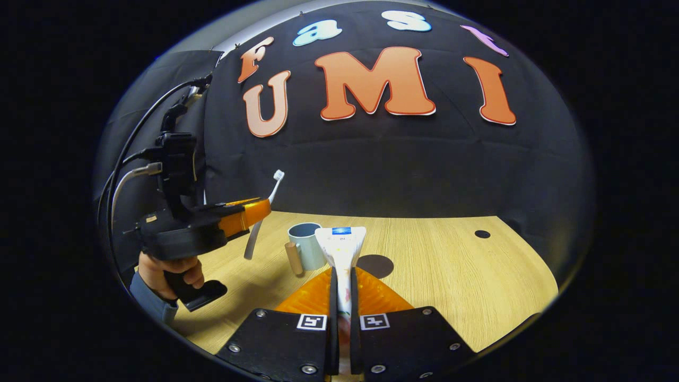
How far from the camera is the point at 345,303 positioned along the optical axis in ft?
0.289

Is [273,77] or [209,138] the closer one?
[273,77]

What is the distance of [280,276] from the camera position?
0.313 metres

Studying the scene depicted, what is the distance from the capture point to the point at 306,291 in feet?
0.314

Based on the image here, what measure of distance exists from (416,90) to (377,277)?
542mm

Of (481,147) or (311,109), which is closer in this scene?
(481,147)

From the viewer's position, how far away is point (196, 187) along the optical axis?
0.645m

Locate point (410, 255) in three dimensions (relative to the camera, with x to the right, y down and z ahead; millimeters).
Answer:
(158, 157, 348)

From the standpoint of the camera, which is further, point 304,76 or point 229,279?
point 304,76

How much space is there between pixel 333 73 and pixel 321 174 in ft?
1.342

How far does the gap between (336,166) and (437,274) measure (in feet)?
1.521

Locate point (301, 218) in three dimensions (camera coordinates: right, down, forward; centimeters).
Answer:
(-15.6, 9.9, 63.6)

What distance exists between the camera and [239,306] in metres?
0.207

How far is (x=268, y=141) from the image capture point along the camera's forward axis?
61.5 cm

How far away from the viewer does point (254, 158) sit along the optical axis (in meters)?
0.675

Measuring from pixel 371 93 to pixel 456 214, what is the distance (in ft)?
1.696

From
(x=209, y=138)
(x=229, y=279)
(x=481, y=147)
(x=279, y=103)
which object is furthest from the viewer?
(x=209, y=138)

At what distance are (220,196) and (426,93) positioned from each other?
3.424 ft

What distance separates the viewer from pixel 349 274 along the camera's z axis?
0.121 metres

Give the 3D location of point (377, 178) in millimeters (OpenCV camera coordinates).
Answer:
(115, -65, 527)

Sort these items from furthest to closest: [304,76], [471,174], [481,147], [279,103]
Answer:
[279,103], [304,76], [471,174], [481,147]

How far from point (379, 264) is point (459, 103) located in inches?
20.85

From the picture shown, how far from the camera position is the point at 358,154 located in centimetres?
51.7
